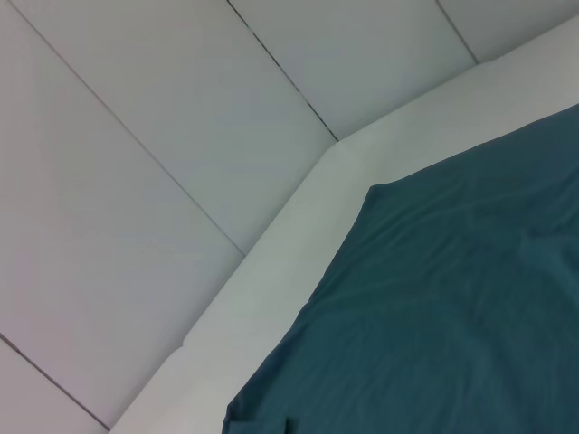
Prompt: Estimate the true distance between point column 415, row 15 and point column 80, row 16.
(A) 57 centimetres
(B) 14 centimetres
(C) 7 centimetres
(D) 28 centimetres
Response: A

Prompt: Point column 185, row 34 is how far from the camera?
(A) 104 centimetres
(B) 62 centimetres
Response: A

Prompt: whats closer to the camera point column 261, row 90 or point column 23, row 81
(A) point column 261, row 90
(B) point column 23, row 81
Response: B

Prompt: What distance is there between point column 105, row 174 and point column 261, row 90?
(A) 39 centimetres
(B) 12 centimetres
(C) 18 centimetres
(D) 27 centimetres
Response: A

